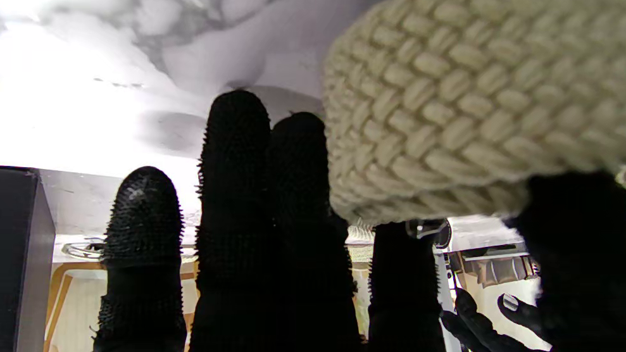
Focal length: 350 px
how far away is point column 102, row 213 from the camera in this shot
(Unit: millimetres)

Around 206 millimetres.

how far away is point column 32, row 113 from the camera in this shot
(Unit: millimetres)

Around 95 millimetres.

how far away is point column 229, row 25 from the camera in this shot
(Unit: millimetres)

Around 71 millimetres.

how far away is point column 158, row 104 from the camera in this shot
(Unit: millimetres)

Around 97 millimetres.

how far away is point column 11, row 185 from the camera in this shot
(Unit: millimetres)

Around 126 millimetres.

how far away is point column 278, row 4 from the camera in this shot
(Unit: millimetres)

Around 67 millimetres.

